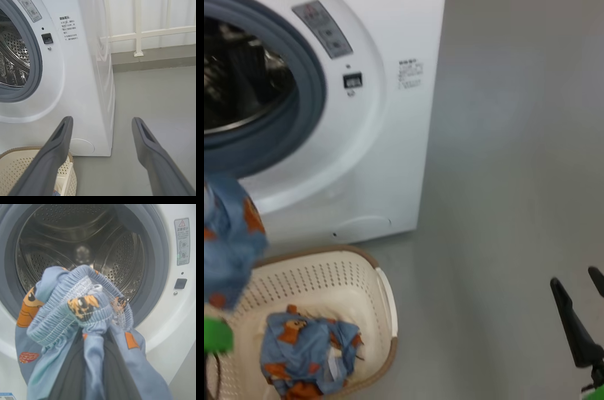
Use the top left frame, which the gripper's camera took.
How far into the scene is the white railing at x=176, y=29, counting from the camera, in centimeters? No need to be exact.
99 cm.

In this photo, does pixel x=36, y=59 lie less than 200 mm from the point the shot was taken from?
No

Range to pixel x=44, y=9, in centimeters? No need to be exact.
29 cm, roughly.

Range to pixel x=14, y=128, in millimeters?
516 mm, roughly.

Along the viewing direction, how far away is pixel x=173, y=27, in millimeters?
Its depth is about 1023 mm.

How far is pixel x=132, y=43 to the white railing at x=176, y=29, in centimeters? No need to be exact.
The distance is about 29 cm.

